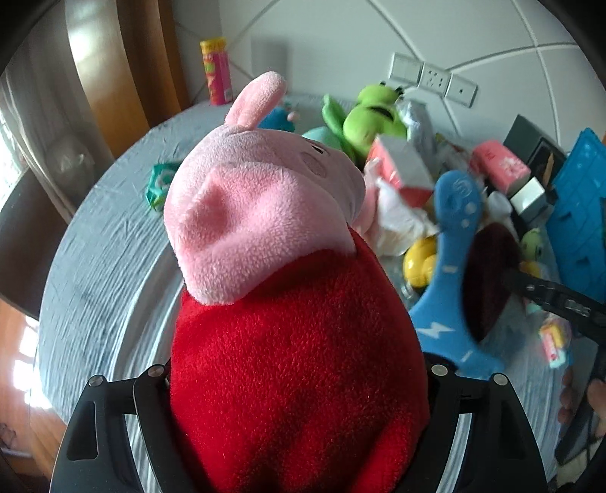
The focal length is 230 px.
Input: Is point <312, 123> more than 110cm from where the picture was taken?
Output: No.
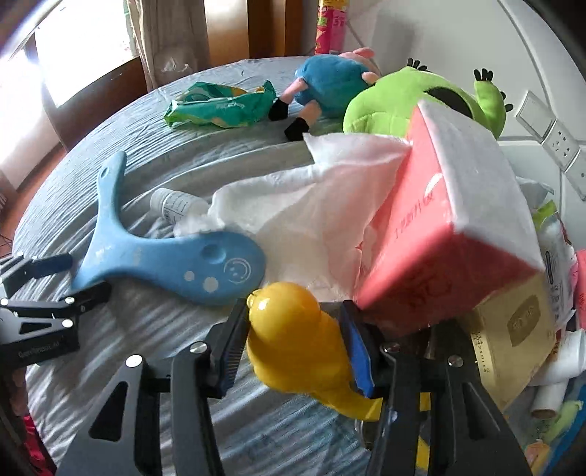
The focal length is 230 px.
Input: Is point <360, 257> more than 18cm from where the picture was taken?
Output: No.
